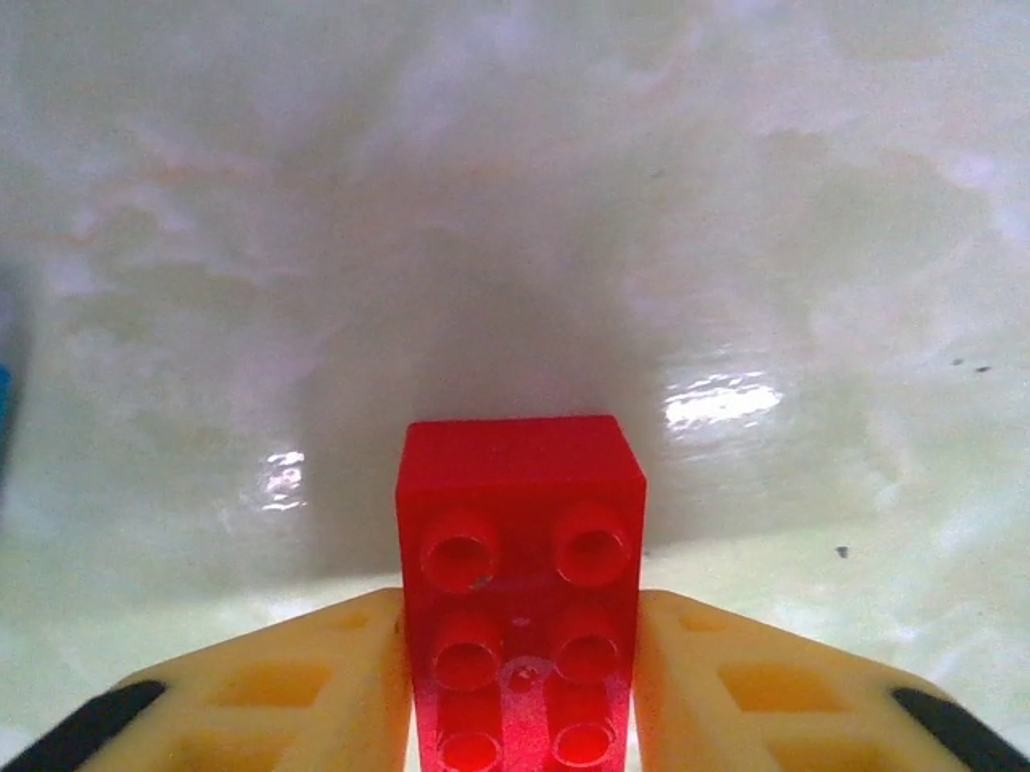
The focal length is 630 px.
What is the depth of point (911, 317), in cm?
9.6
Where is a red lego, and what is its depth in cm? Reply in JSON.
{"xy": [520, 513], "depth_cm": 8.0}
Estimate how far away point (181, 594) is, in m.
0.10
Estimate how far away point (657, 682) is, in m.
0.08
